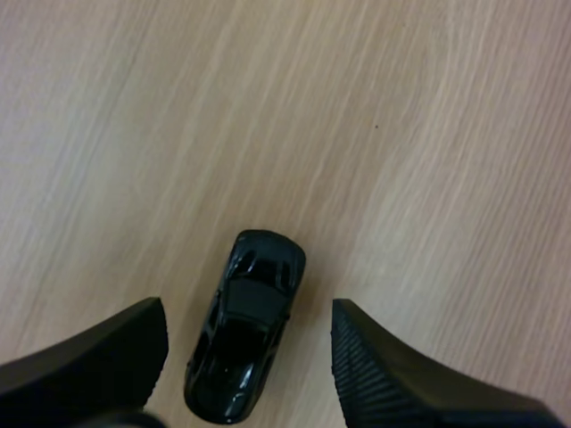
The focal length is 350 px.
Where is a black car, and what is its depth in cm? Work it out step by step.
Location: (245, 342)
Edges: (207, 314), (279, 341)
Apparent size = sqrt((279 - 207)^2 + (341 - 314)^2) = 77 px
True size: about 2.7 cm
Distance = focal length * true size / apparent size = 350 * 2.7 / 77 = 12.3 cm
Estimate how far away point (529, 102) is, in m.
0.15
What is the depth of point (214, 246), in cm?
13.7
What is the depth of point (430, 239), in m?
0.14
